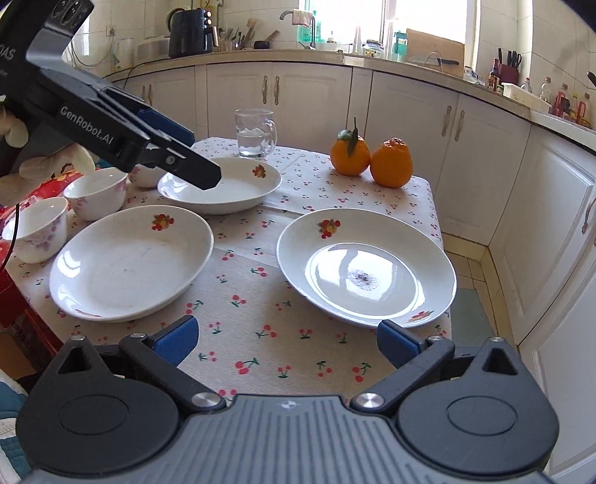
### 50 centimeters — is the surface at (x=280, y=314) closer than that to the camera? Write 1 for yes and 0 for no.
1

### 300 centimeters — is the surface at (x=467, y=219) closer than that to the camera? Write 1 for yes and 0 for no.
1

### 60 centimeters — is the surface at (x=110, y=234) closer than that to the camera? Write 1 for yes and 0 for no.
1

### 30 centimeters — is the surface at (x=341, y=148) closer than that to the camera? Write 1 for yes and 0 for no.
0

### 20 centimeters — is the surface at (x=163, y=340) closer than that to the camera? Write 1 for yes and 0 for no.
1

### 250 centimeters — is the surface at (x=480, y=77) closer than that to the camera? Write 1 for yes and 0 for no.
1

